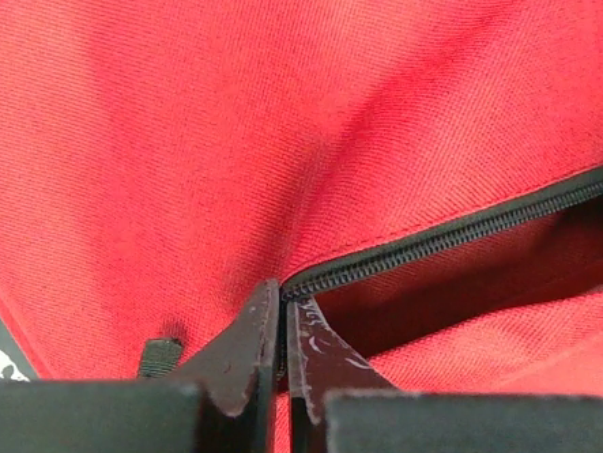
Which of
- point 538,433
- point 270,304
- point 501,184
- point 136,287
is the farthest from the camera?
point 136,287

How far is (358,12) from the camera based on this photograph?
16.3 cm

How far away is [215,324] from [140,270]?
0.100 feet

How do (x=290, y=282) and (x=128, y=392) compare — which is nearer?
(x=128, y=392)

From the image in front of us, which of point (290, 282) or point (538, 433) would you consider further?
point (290, 282)

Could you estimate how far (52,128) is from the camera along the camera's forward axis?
16.5 centimetres

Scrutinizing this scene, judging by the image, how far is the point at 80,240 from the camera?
169 mm

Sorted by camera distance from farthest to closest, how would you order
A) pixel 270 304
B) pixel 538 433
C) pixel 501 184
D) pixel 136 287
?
pixel 136 287 > pixel 501 184 > pixel 270 304 > pixel 538 433

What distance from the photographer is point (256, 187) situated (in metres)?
0.17

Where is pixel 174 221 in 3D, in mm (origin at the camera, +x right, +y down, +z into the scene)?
(-41, -2, 170)

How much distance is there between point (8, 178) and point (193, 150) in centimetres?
6.2

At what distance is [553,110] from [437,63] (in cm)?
3.7

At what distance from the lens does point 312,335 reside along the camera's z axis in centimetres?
10.1

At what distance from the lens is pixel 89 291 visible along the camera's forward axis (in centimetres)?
17.3

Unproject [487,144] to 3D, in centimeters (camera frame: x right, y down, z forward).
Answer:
(5.3, -2.3, 15.0)

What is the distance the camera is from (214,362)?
8.7 cm

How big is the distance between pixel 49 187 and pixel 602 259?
0.18 meters

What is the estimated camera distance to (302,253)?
0.14 metres

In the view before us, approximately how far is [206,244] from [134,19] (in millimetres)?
73

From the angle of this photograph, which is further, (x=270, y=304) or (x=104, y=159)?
(x=104, y=159)

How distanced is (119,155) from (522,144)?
0.399 feet

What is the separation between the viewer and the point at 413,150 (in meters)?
0.15

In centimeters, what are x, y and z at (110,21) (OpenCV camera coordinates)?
(-5.8, -6.3, 16.0)
